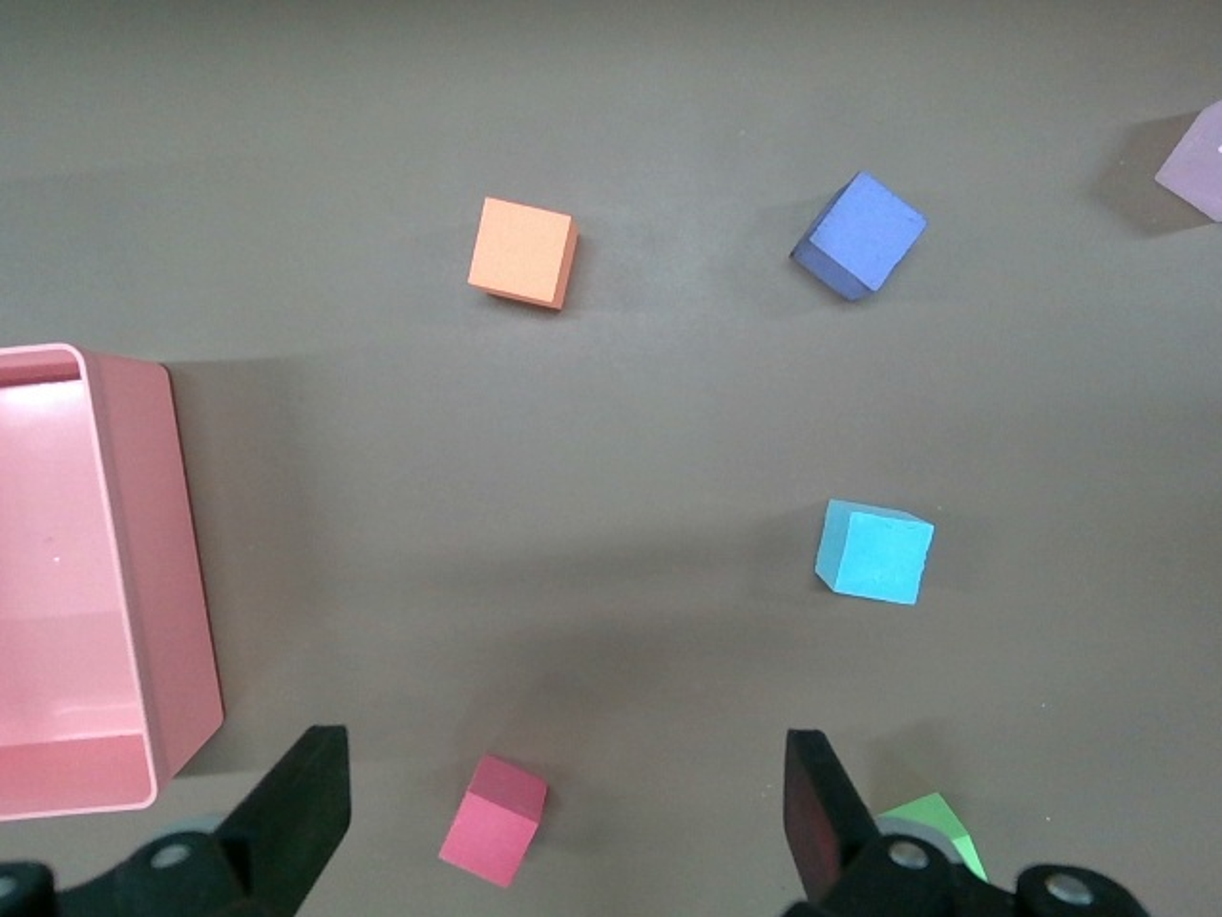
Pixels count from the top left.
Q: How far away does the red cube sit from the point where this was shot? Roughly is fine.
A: 0.54 metres
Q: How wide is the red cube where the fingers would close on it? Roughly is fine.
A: 0.06 metres
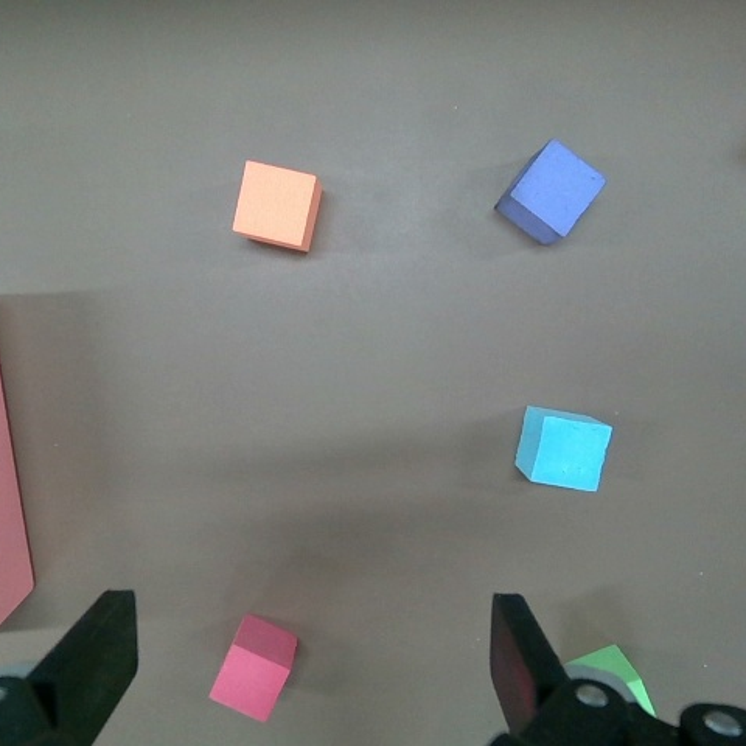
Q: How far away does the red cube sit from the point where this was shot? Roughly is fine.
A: 0.54 metres
